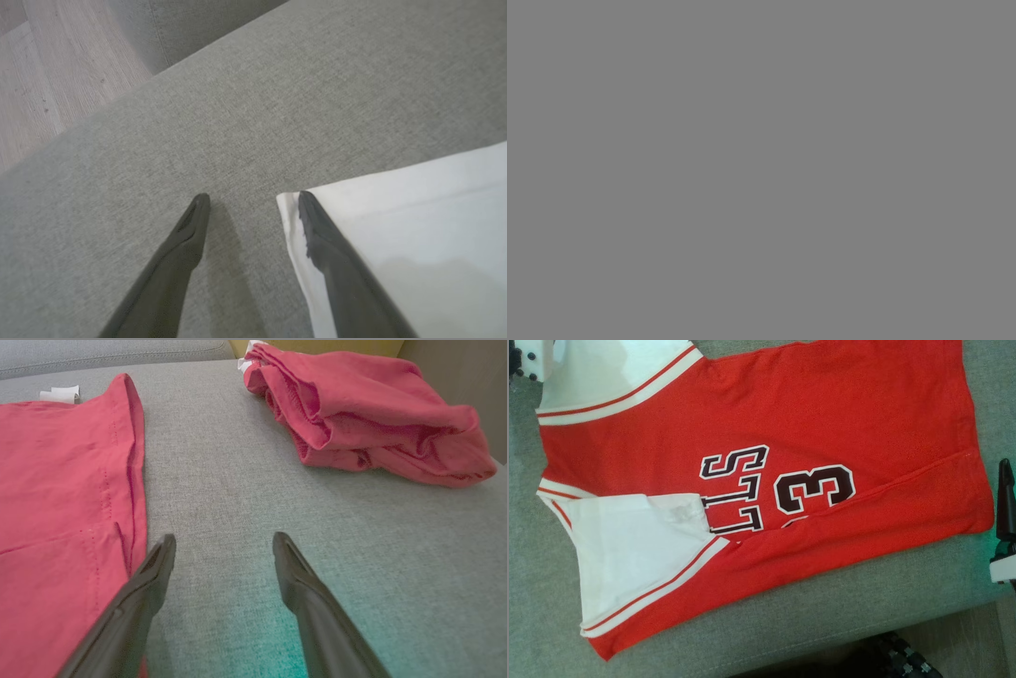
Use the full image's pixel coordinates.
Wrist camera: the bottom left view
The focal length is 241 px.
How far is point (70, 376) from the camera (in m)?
0.26
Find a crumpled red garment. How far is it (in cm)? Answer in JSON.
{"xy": [372, 437], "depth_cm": 13.8}
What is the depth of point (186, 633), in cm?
10.0
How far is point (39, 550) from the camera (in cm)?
11.1
